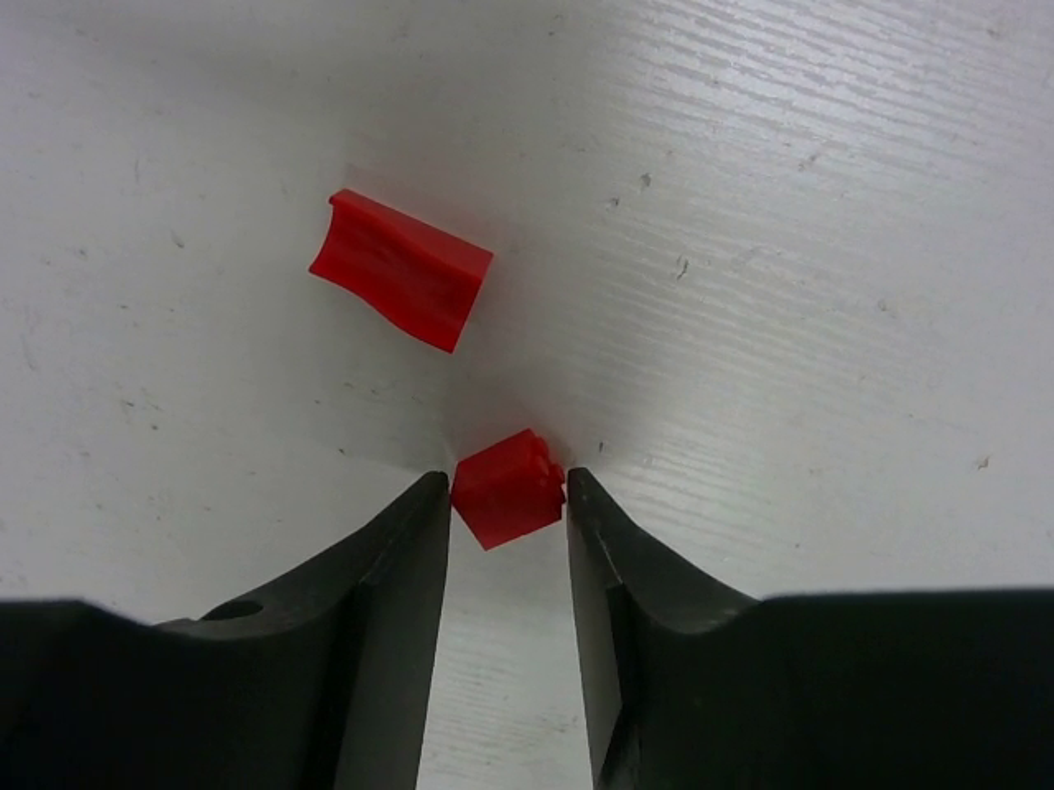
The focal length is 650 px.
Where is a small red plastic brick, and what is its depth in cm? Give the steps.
Location: (419, 275)
Edges: (327, 239), (471, 303)
Apparent span = √((471 - 327)² + (303 - 239)²) = 158 px
Real span ≈ 3.1 cm
Distance = focal length · real span / apparent span = 650 · 3.1 / 158 = 12.8 cm
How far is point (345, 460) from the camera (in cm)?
15.4
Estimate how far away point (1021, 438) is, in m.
0.144
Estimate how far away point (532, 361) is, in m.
0.140
